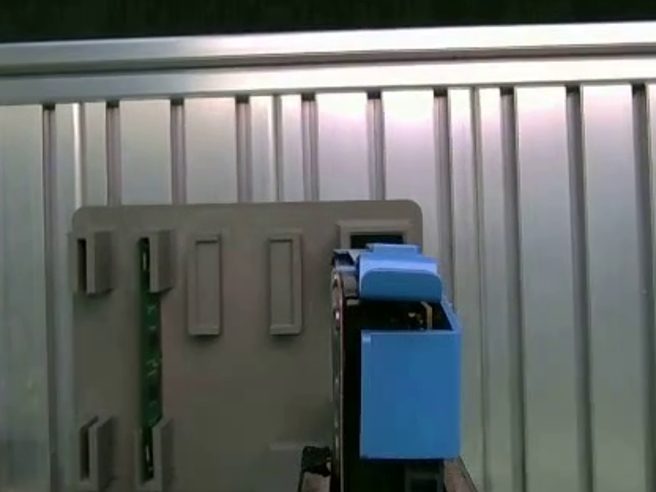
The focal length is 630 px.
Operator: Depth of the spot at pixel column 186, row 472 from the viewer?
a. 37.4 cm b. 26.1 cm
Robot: a. 37.4 cm
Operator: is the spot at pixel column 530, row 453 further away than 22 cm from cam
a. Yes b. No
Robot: a. Yes
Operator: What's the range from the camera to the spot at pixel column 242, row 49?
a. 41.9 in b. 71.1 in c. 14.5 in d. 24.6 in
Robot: c. 14.5 in
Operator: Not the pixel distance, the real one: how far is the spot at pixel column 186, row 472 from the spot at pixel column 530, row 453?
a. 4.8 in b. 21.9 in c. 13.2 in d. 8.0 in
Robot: d. 8.0 in
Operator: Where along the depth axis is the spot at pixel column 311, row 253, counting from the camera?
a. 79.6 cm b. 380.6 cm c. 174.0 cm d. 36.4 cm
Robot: d. 36.4 cm
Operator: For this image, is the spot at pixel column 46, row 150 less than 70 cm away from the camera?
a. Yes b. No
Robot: a. Yes
